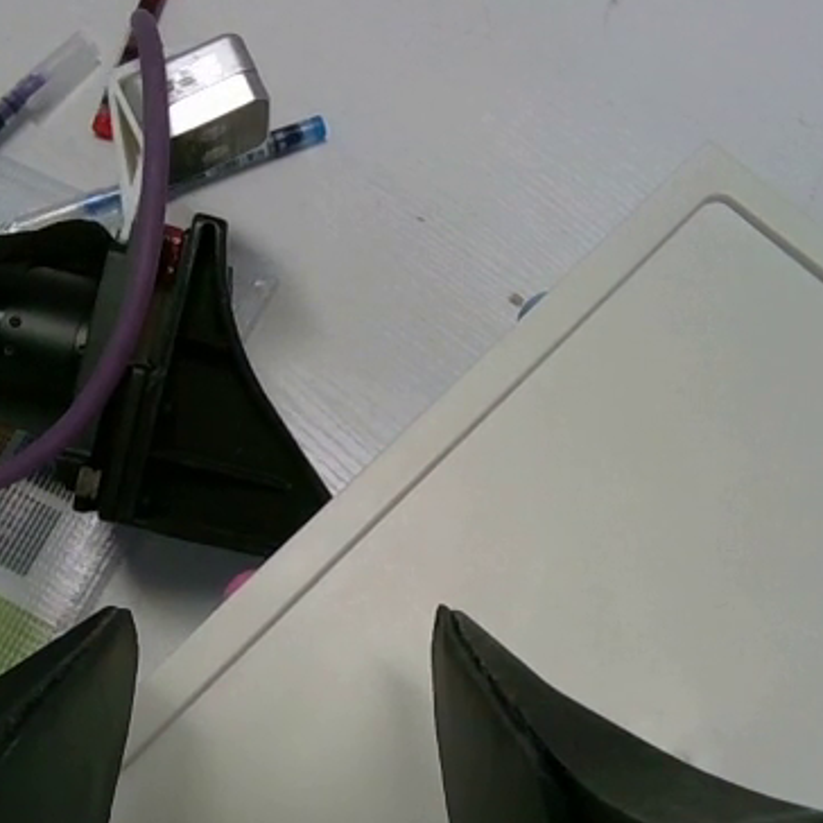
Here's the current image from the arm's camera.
Query: Give the along-axis distance from the fingertip plane to the blue pen located at <297, 136>.
Result: 30 centimetres.
Query: Determine whether the gripper is lined up with the blue pen located at <297, 136> to a tolerance of 5 centimetres.
Result: No.
